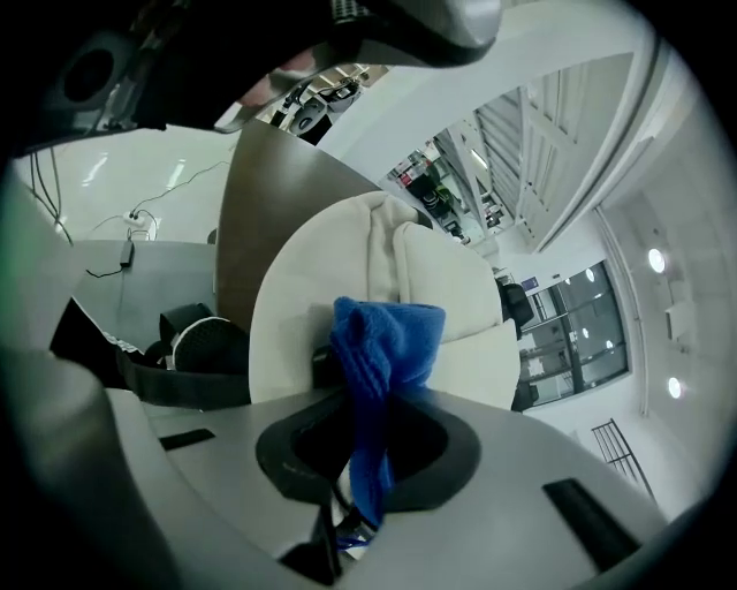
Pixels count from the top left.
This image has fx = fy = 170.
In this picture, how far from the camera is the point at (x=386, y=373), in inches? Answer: It's roughly 3.4 in from the lens.
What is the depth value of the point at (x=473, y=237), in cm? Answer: I'd estimate 465.0 cm.
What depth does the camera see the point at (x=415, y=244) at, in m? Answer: Roughly 0.144 m from the viewpoint.
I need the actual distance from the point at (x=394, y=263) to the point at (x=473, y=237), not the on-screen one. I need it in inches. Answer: About 223.7 in.
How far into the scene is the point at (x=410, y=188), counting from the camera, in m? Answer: Looks like 1.124 m.
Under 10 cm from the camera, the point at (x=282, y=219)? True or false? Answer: False.
